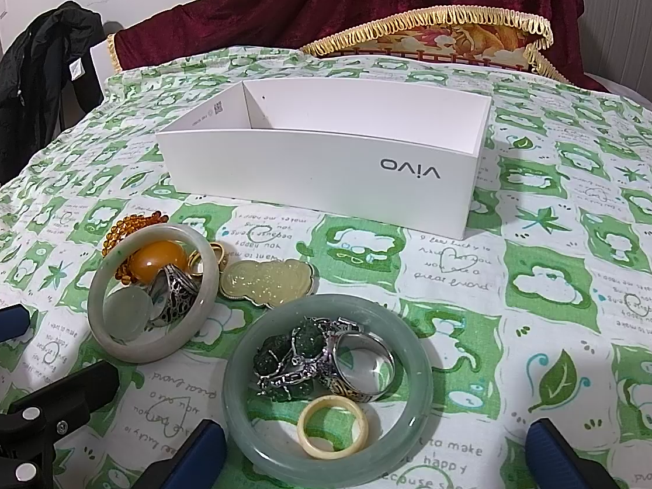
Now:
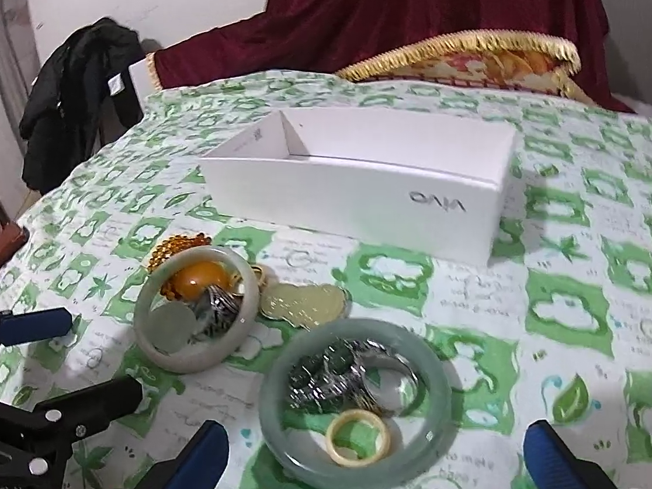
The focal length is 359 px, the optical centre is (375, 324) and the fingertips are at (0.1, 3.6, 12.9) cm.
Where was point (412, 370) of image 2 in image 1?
[387, 350]
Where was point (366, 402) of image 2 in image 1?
[339, 386]
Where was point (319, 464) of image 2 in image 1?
[292, 457]
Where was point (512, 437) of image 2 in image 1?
[499, 420]
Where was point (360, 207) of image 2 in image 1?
[326, 177]
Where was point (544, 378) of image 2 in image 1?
[529, 355]
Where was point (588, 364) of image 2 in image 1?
[573, 340]
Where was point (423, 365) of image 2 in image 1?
[400, 344]
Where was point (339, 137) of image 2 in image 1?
[303, 107]
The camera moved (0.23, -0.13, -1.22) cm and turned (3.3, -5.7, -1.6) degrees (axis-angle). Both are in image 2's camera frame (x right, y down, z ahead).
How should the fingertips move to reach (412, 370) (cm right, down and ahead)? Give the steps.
In image 1: (387, 350)
Lens distortion: small
Without the rotation = (387, 350) rotated by (-3.3, 5.7, 1.6) degrees = (422, 372)
Disparity in x = 422 - 412 = 10 px
Pixels from centre = 422 - 375 = 47 px
Depth = (focal length * move right - pixels from centre * move ahead) / disparity = (359 * 0.23 - 47 * (-1.22)) / 10 = (82.57 - (-57.34)) / 10 = 139.91 / 10 = 14.0 cm
Right of the camera = (x - centre x) * depth / focal length = (412 - 375) * 14.0 / 359 = 1.4 cm
Down from the camera = (y - centre y) * depth / focal length = (370 - 324) * 14.0 / 359 = 1.8 cm
From the fingertips = (right, down, depth) - fingertips = (1.4, 1.8, 14.0) - (0.1, 3.6, 12.9) = (1.3, -1.8, 1.1) cm
If I closed now, would that point be between the fingertips? no
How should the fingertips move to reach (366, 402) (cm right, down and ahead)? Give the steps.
In image 1: (339, 386)
Lens distortion: small
Without the rotation = (339, 386) rotated by (-3.3, 5.7, 1.6) degrees = (373, 407)
Disparity in x = 373 - 366 = 7 px, too small to triangulate
Depth: about 12.8 cm
Right of the camera = (x - centre x) * depth / focal length = (366 - 375) * 12.8 / 359 = -0.3 cm
Down from the camera = (y - centre y) * depth / focal length = (402 - 324) * 12.8 / 359 = 2.8 cm
From the fingertips = (right, down, depth) - fingertips = (-0.3, 2.8, 12.8) - (0.1, 3.6, 12.9) = (-0.4, -0.8, -0.1) cm
If I closed now, would that point be between the fingertips? yes
